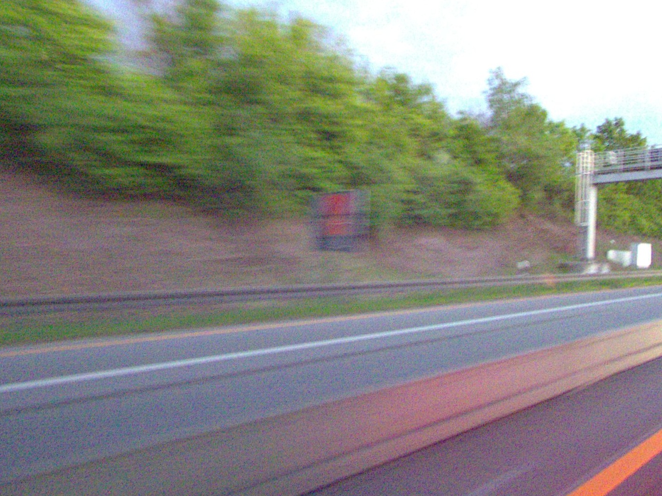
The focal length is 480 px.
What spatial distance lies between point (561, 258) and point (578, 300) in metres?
15.9

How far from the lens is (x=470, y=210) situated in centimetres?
2898

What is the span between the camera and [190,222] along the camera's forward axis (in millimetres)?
17763

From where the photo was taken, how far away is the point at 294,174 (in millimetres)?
21579

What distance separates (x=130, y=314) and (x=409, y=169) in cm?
1872

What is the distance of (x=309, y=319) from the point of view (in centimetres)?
1162

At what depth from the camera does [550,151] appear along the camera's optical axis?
3602 cm

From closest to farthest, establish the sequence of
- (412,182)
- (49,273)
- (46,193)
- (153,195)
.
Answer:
(49,273), (46,193), (153,195), (412,182)

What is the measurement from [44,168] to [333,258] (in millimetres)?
10708

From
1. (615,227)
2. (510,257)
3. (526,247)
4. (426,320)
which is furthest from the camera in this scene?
(615,227)

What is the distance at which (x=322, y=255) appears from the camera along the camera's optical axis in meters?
19.6

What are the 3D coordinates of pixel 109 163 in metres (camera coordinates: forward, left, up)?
(16.21, 7.32, 2.69)

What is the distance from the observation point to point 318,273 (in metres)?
18.1

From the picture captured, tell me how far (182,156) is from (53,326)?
9285 millimetres

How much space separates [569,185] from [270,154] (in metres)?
32.0

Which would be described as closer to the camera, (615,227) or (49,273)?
(49,273)

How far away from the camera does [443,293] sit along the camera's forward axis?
666 inches

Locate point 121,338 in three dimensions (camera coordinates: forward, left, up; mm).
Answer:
(9003, 3864, -1604)

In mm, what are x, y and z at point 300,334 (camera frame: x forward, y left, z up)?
(9284, 571, -1593)

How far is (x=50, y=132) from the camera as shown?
1504 cm

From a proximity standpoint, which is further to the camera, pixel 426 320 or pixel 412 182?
pixel 412 182

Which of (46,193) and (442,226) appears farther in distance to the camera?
(442,226)

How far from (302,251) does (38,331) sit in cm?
1095
